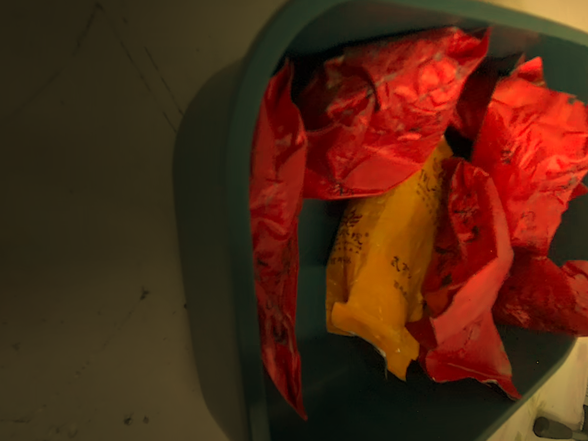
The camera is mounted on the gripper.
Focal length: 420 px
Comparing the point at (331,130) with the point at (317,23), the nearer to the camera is the point at (317,23).
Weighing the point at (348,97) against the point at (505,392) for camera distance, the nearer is the point at (348,97).
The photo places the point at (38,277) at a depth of 130 millimetres.
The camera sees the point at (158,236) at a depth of 150 millimetres.
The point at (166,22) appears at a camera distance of 147 millimetres.
